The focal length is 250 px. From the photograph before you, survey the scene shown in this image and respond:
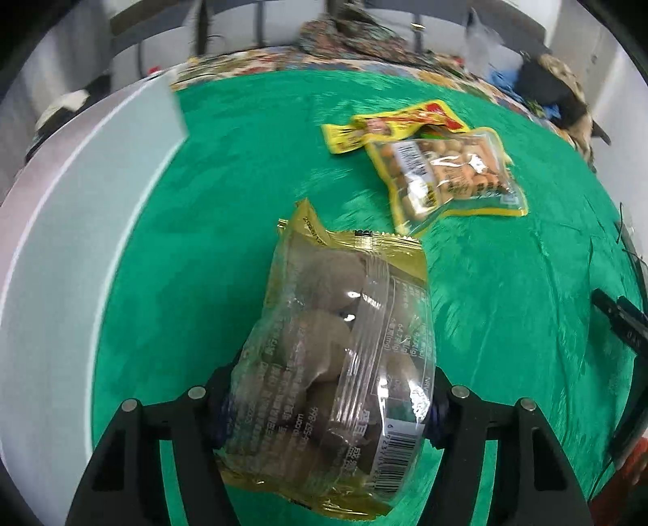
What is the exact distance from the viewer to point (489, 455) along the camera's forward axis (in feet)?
0.351

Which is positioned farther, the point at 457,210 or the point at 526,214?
the point at 526,214

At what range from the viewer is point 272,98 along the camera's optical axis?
0.932ft

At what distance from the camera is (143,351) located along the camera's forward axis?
135 mm

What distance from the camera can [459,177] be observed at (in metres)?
0.163

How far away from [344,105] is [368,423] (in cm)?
34.3

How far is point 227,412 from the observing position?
0.229 ft

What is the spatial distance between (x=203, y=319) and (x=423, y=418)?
0.139 m

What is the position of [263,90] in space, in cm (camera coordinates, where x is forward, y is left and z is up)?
(30.2, 9.8, 29.4)

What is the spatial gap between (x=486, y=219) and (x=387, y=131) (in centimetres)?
13.0

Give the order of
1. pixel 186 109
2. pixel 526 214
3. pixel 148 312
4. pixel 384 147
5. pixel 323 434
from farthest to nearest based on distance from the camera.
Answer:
pixel 186 109, pixel 526 214, pixel 384 147, pixel 148 312, pixel 323 434

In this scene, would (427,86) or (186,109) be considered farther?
(427,86)

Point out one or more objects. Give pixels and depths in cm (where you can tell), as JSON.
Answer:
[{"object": "green cloth", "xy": [506, 304], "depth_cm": 15.6}, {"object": "white box", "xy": [52, 283]}]

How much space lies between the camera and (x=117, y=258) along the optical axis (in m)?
0.164

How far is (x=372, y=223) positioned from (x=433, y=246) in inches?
1.98

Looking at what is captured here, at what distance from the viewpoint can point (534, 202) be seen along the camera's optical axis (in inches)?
8.35

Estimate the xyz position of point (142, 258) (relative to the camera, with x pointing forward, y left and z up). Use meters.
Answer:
(0.167, 0.154, 0.016)

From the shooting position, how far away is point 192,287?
0.517 ft
